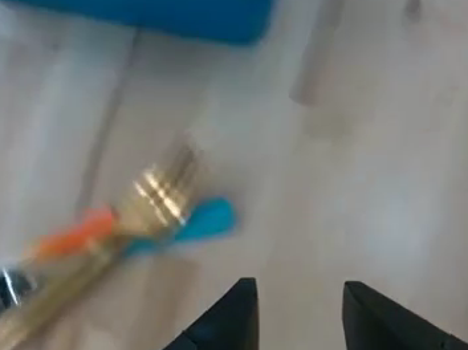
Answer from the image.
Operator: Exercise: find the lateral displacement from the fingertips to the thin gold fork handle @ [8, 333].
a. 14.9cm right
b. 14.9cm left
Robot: b. 14.9cm left
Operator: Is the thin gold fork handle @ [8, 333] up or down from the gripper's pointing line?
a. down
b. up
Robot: a. down
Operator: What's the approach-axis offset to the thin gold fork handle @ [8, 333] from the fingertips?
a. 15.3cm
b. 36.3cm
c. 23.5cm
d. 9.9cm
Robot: d. 9.9cm
